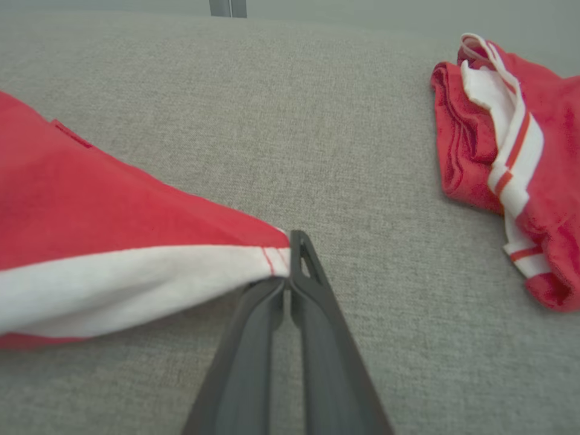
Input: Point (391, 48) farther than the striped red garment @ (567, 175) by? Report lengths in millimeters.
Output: Point (391, 48) sits 120 millimetres further back.
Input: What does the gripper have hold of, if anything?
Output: The gripper is pinching the edge of a red and white piece of fabric.
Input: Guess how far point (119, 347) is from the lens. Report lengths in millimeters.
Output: 101 millimetres or so.
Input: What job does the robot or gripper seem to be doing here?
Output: Handling or folding clothes
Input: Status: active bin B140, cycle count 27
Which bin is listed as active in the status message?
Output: B140
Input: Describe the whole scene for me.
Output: A dark gripper reaches in from the bottom of the view over a flat, grey-green surface. Red fabric with a white band extends from the left edge to the gripper's tips. On the right is a bunched or folded pile of red cloth with white bands and red stripes.
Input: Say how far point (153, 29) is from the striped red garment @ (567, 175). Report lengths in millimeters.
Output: The distance is about 315 millimetres.
